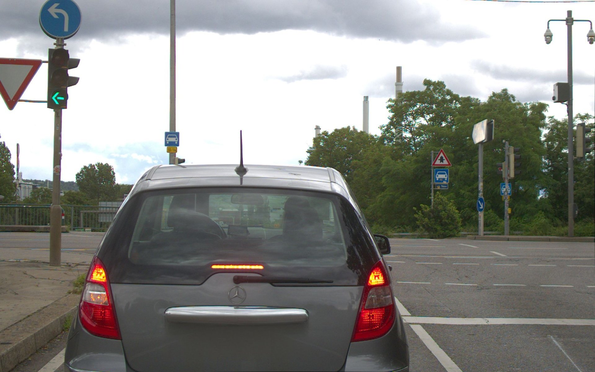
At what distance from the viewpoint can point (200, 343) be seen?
17.0 ft

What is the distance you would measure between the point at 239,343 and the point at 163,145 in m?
38.8

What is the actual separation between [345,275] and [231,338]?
64 centimetres

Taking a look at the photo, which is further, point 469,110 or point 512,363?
point 469,110

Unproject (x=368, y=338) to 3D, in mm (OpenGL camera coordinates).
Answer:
(355, -760, -5193)

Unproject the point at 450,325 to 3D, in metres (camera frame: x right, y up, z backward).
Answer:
(1.62, -1.49, -11.10)

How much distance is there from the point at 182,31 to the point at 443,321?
36633mm

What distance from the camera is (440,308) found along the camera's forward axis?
12548mm

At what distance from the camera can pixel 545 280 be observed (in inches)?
662

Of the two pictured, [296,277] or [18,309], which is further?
[18,309]

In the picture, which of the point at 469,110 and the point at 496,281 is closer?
the point at 496,281

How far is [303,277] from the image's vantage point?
16.6 ft

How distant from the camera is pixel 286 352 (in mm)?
5091

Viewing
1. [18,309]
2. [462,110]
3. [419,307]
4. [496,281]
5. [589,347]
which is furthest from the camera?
[462,110]

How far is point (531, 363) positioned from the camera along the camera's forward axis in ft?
29.0

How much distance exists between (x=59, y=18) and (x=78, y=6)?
336mm

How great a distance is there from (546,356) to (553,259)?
40.9ft

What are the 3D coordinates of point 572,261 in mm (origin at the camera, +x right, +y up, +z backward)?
(5529, -1564, -21206)

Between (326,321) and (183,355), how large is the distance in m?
0.70

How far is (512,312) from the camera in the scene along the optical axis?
40.3 ft

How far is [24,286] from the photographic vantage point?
12.6 m

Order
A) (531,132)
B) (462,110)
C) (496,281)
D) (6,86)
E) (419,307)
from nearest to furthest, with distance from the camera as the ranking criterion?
(419,307) < (6,86) < (496,281) < (531,132) < (462,110)

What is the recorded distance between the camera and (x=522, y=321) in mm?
11495
